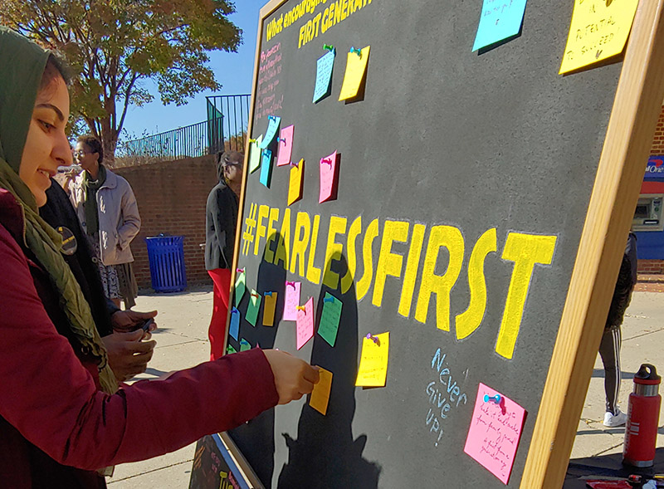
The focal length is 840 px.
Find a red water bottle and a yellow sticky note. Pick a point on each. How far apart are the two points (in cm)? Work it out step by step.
Red water bottle: at (642, 418), depth ≈ 184.2 cm
Yellow sticky note: at (373, 361), depth ≈ 129.1 cm
Difference across the image ≈ 64.7 cm
Depth difference = 184.2 - 129.1 = 55.1 cm
Distance = sqrt(difference across the image^2 + depth difference^2) = sqrt(64.7^2 + 55.1^2) = 85.0 cm
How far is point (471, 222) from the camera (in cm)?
113.8
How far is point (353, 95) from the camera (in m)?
1.392
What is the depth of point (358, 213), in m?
1.369
